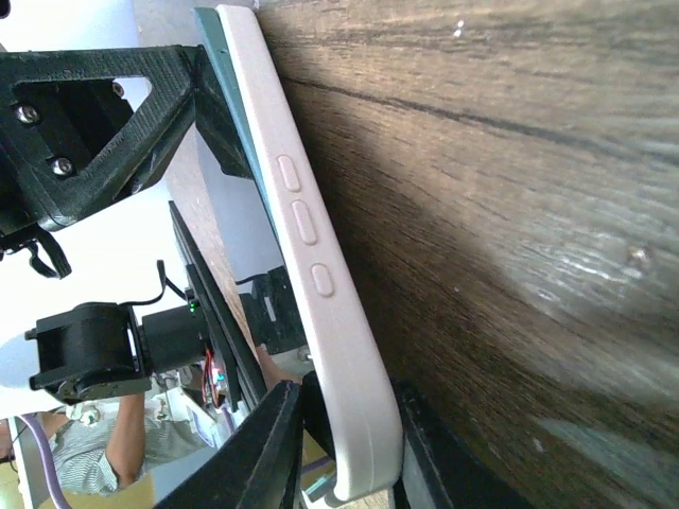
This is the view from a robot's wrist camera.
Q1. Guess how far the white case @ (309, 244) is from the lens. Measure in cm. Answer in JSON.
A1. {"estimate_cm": 8.4}

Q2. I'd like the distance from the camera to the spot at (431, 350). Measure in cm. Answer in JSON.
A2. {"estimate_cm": 8.8}

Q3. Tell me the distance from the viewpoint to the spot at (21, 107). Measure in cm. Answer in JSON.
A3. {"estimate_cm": 15.0}

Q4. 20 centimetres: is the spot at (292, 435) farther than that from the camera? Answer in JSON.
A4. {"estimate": false}

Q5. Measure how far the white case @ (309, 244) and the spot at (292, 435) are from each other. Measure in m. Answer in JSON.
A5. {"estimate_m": 0.037}

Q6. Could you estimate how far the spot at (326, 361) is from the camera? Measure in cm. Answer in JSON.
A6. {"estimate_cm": 7.2}

